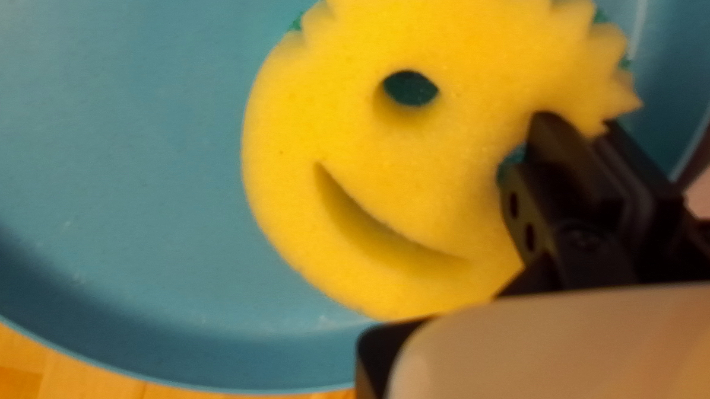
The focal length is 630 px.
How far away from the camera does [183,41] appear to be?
0.587 ft

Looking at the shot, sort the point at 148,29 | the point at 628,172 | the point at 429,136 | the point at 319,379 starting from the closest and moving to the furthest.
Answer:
the point at 628,172 < the point at 429,136 < the point at 148,29 < the point at 319,379

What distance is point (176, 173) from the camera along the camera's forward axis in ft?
0.659

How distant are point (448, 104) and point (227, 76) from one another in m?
0.073

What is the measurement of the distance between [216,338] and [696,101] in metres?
0.175

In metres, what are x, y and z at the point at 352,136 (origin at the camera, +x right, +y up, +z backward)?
(-0.001, 0.015, -0.151)

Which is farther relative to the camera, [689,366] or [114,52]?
[114,52]

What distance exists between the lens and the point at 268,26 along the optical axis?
180 millimetres

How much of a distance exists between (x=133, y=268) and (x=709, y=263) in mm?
174

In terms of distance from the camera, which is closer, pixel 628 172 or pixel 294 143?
pixel 628 172

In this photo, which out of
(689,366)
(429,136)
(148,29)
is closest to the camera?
(689,366)

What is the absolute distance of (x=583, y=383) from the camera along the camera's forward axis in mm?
70

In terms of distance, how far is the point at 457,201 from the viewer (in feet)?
0.521

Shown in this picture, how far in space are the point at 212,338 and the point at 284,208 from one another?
92 millimetres

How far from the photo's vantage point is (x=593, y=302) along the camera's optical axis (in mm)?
81

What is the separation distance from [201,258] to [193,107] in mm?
57

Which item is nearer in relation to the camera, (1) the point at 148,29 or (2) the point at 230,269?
(1) the point at 148,29

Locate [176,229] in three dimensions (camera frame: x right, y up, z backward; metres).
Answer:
(-0.061, -0.010, -0.212)

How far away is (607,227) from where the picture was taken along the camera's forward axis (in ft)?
0.394

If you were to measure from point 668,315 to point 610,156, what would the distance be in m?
0.062

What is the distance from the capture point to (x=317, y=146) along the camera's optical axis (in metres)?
0.152

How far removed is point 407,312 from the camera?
0.568ft

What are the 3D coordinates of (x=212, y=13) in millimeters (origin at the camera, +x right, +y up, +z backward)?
(-41, 53, -176)
